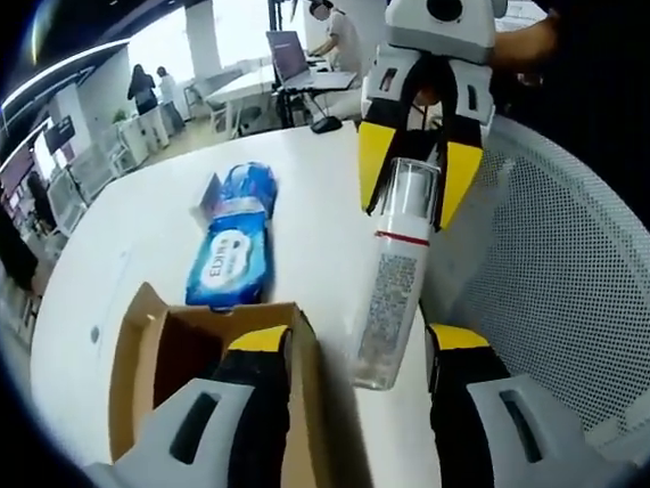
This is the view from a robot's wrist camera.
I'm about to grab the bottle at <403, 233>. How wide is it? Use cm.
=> About 2.3 centimetres.
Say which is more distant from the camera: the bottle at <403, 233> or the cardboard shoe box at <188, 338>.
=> The cardboard shoe box.
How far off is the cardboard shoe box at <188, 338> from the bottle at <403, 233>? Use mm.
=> About 259 millimetres.
